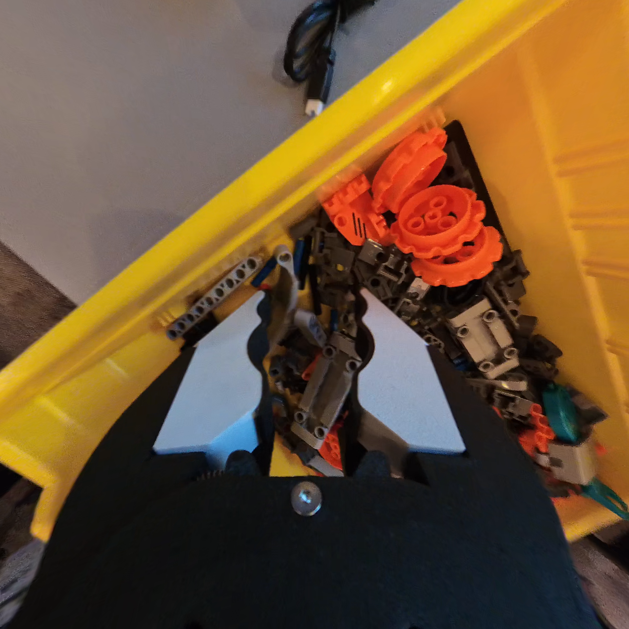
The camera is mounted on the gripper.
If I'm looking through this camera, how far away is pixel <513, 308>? 151 mm.
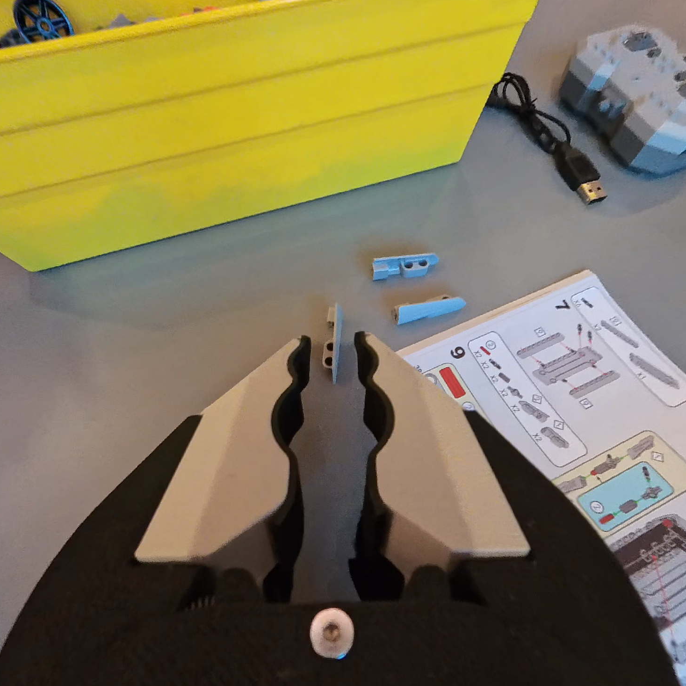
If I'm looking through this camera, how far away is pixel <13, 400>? 177 mm.
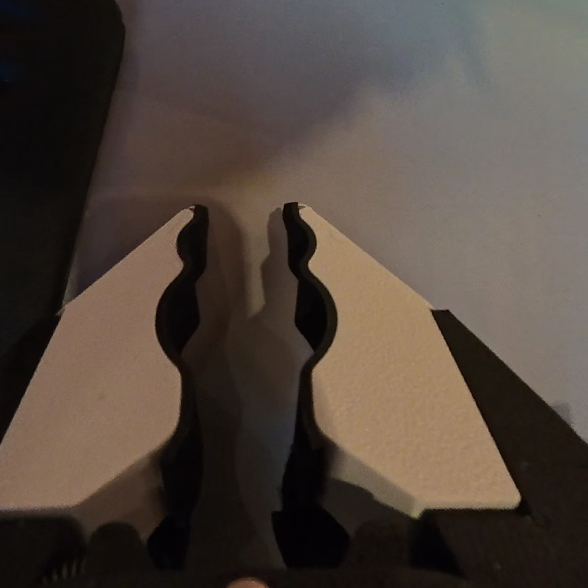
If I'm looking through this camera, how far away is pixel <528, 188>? 204 mm.
